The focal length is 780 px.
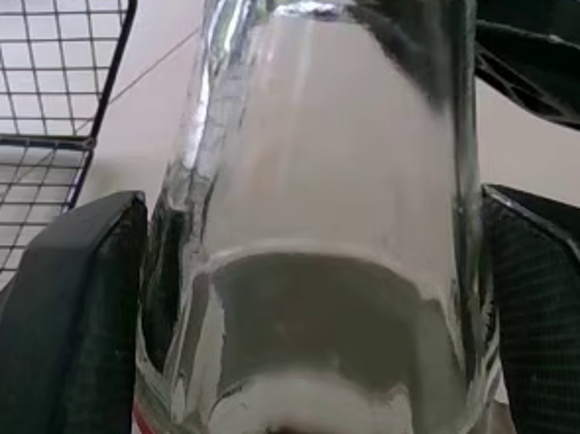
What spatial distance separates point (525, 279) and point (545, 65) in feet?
0.088

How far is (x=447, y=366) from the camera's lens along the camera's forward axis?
3.55 inches

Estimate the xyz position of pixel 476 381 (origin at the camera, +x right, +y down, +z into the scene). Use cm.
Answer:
(2.2, 2.0, 9.4)

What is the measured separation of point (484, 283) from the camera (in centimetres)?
9.4

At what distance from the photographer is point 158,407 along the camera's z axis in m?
0.095

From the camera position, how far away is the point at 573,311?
0.075m

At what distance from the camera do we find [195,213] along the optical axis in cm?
8.9

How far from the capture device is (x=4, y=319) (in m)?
0.069

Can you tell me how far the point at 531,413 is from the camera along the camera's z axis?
0.286 ft

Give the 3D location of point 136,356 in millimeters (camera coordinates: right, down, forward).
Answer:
(-19, 17, 95)

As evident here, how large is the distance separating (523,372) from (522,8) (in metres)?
0.042

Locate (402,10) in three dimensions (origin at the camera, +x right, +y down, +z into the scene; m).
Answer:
(0.011, -0.021, 0.077)

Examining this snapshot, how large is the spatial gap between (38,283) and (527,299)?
5.2 centimetres

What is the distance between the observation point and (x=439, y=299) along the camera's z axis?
88 mm

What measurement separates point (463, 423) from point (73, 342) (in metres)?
0.050

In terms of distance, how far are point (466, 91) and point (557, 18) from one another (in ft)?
0.063

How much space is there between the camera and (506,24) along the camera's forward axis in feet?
0.302

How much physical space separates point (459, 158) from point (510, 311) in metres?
0.021
